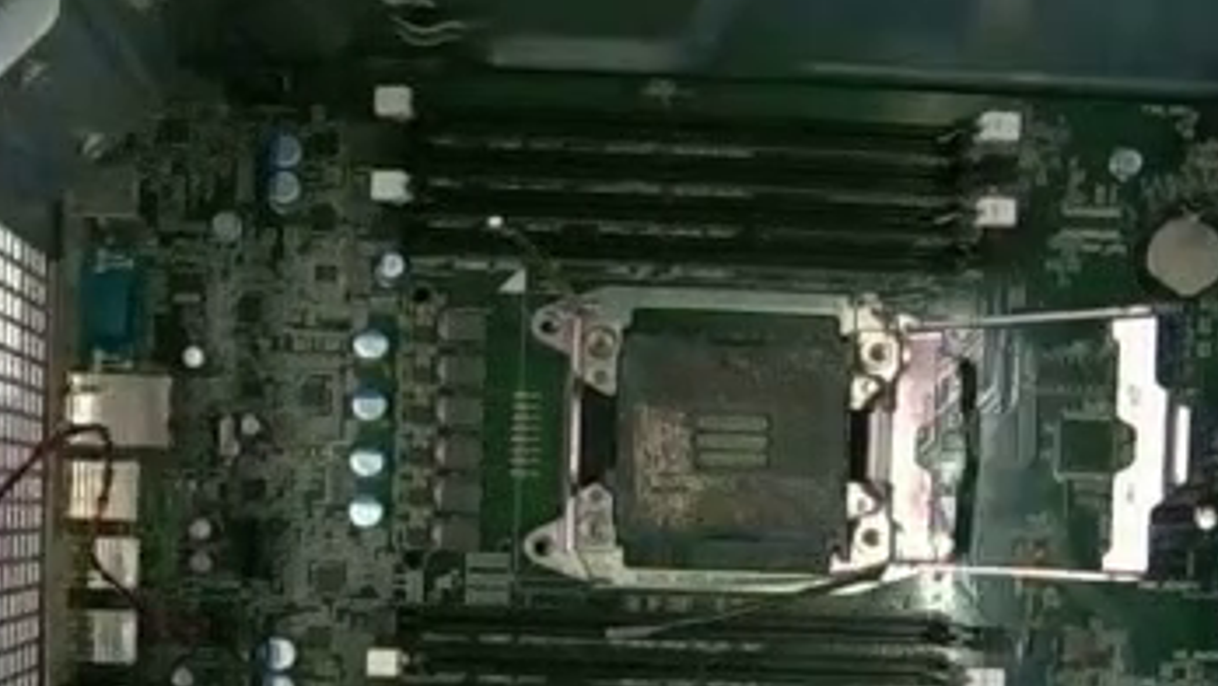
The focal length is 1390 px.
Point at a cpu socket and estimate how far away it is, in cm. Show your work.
Location: (743, 439)
Edge pixels: (566, 437), (920, 443)
Span in the image = √((920 − 566)² + (443 − 437)²) = 354 px
Physical span ≈ 8.9 cm
Distance from the camera = focal length × physical span ÷ span in the image = 1390 × 8.9 ÷ 354 = 34.9 cm
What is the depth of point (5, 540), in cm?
28.5
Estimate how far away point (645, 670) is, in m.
0.354
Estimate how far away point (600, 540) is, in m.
0.351
